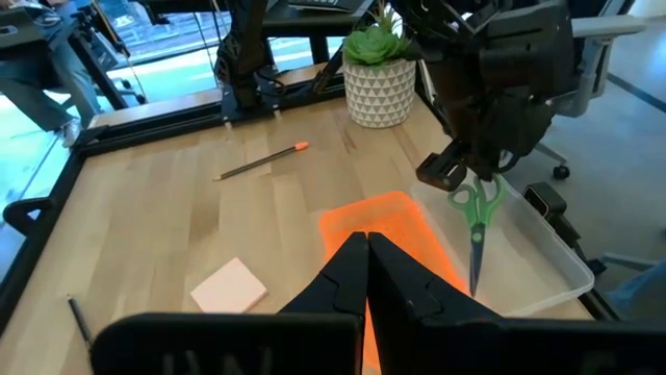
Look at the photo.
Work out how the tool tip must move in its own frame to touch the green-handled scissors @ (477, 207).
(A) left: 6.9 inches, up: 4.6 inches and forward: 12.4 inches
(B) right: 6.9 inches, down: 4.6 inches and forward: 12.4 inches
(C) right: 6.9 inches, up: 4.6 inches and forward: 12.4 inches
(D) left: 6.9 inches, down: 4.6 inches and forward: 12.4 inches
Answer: B
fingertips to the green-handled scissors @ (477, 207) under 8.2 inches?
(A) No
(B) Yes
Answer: A
